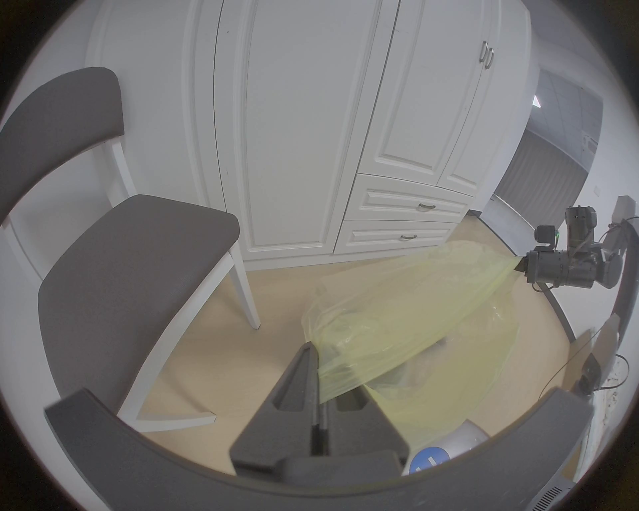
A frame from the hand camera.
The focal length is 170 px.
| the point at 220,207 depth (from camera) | 18 in |
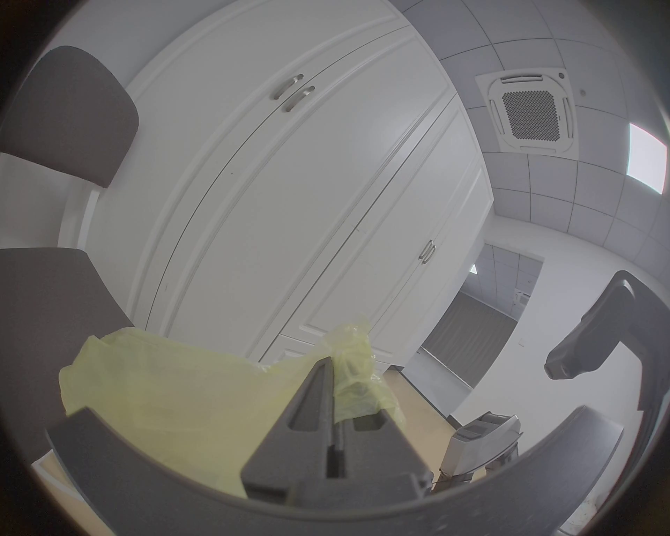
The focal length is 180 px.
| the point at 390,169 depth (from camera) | 22 in |
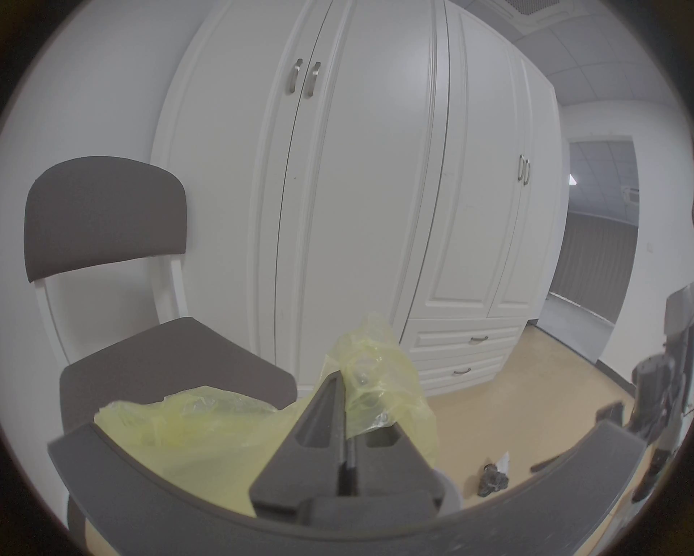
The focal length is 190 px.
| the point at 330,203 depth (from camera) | 17 in |
